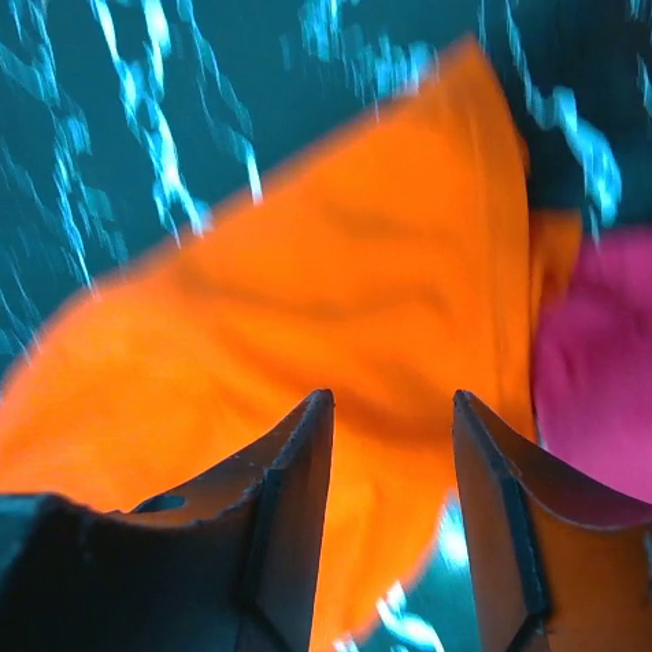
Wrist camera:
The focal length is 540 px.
- distance from fingertips to the orange cloth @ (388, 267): 0.09m
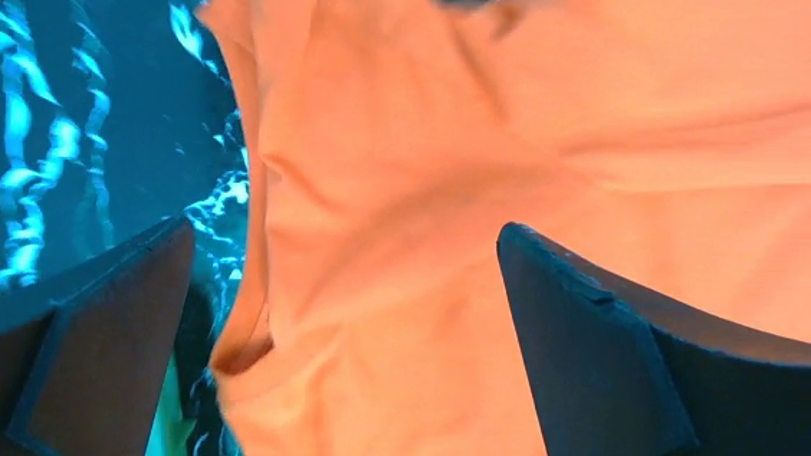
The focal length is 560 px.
- distance from fingertips to the orange t-shirt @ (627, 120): 0.22m
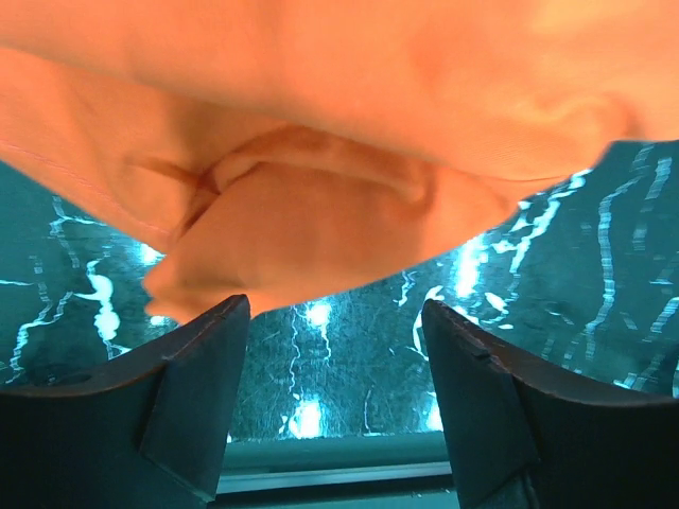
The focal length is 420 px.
- distance from fingertips to the orange cloth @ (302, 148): 0.06m
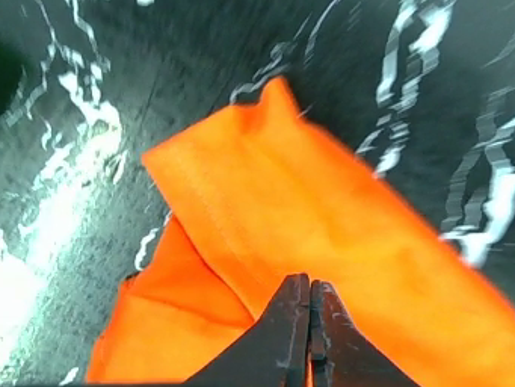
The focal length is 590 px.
- distance from fingertips to the orange cloth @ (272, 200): 0.08m
